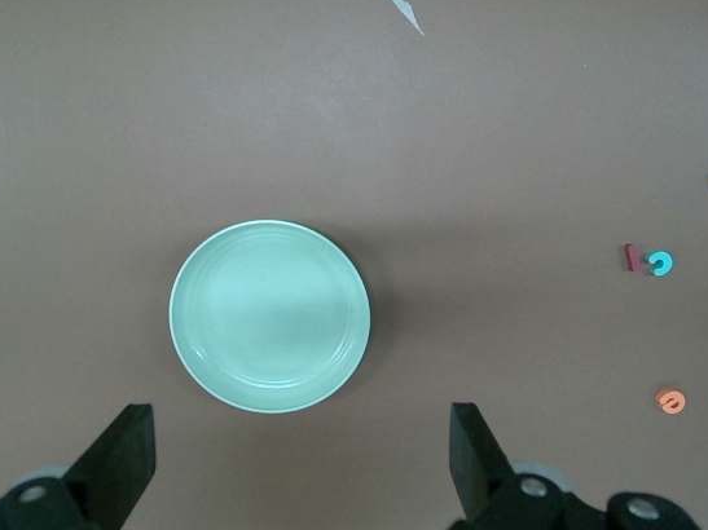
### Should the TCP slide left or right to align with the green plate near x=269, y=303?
For the green plate near x=269, y=303, it's left.

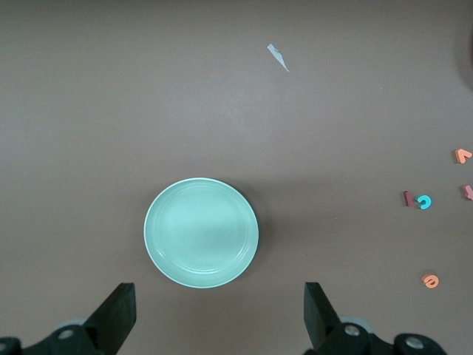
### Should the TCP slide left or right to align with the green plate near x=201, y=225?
For the green plate near x=201, y=225, it's left.

